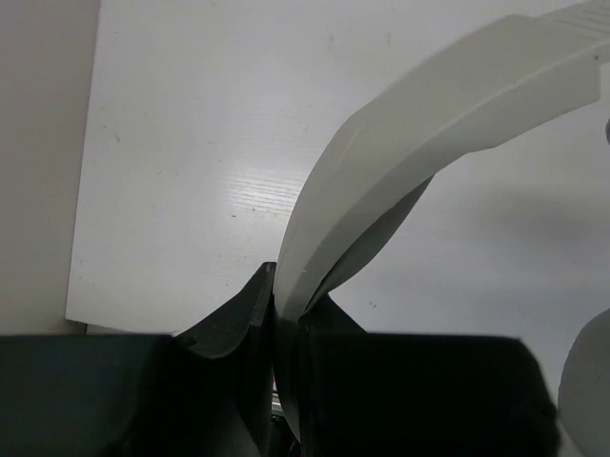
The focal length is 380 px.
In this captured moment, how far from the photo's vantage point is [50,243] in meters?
0.446

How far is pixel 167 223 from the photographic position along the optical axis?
1.498 ft

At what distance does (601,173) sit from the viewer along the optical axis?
14.76 inches

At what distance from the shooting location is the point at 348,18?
41.9cm

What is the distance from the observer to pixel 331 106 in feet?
1.386

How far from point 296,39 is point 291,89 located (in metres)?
0.059

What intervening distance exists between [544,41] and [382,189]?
0.130 feet

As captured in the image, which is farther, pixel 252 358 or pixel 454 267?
pixel 454 267

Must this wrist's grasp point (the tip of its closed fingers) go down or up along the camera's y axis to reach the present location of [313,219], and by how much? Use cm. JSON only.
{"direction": "up", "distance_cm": 2.0}

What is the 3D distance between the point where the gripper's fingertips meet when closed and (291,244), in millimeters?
55

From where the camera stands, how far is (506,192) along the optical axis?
39.1 centimetres

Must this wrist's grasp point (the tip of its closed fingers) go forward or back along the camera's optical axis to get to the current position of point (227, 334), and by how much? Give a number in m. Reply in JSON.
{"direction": "back", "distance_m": 0.072}

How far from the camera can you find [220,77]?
1.460 ft

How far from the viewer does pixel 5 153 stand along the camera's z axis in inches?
14.83

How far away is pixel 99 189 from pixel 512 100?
1.659 feet

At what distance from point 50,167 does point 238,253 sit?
0.790 feet

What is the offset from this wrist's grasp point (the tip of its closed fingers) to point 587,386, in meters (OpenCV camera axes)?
(0.132, 0.052, 0.016)

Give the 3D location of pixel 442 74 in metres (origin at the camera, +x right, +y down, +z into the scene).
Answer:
(0.029, -0.033, 0.078)

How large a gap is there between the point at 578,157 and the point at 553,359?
0.687ft

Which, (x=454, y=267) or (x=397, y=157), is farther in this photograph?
(x=454, y=267)

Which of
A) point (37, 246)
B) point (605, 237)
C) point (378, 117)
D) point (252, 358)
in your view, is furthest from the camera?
point (37, 246)

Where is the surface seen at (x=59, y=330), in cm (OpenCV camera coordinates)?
(-31.6, 12.8, 47.7)

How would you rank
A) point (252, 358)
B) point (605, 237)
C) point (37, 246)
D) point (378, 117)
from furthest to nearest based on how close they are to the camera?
1. point (37, 246)
2. point (605, 237)
3. point (378, 117)
4. point (252, 358)

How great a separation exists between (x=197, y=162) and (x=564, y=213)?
40.7 cm

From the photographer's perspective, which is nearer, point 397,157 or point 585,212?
point 397,157

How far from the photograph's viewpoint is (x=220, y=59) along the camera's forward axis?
44.5cm

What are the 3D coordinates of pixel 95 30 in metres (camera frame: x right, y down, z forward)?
(-0.267, -0.256, 0.472)
